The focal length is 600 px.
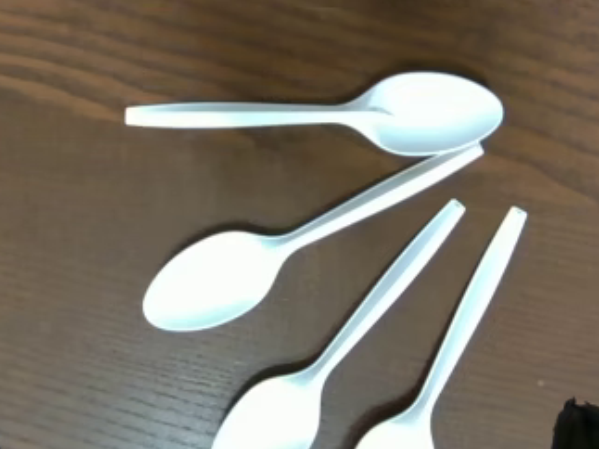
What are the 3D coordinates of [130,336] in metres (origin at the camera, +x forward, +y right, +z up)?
(0.273, -0.078, -0.052)

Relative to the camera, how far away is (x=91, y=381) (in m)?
0.27

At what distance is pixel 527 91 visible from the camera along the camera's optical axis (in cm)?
28.4

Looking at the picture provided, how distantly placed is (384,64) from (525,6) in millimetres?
71

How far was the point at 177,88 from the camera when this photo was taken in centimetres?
27.7

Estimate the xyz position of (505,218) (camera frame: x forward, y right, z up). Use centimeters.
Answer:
(28.2, 9.4, 0.3)

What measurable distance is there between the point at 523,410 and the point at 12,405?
0.23 meters

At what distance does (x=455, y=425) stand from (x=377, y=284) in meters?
0.07

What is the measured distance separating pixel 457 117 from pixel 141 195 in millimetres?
147

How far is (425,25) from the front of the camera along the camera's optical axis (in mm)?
283

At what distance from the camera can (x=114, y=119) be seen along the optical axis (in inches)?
10.85

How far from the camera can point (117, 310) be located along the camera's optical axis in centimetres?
27.3

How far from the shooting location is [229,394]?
0.898ft

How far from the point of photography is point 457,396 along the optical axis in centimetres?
27.9

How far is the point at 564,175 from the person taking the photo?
284 mm

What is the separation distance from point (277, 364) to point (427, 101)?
0.449 ft

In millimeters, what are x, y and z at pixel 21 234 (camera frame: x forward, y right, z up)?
(272, -129, -5)

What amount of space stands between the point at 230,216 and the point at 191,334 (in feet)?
0.19
